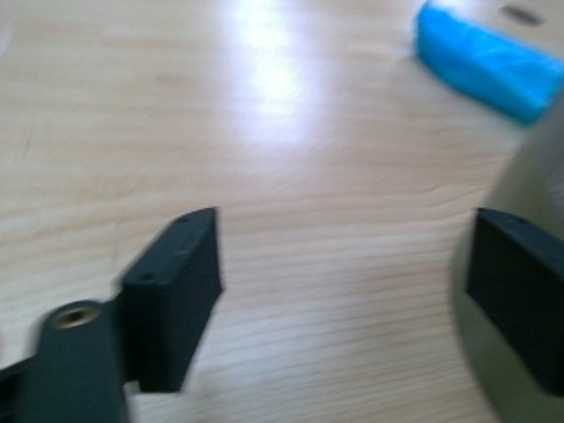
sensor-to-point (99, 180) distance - 18 centimeters
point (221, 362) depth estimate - 14 centimeters
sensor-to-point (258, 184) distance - 19 centimeters
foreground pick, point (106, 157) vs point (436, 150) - Point (106, 157)
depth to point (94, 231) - 16 centimeters
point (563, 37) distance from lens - 39 centimeters
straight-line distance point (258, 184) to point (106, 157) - 7 centimeters
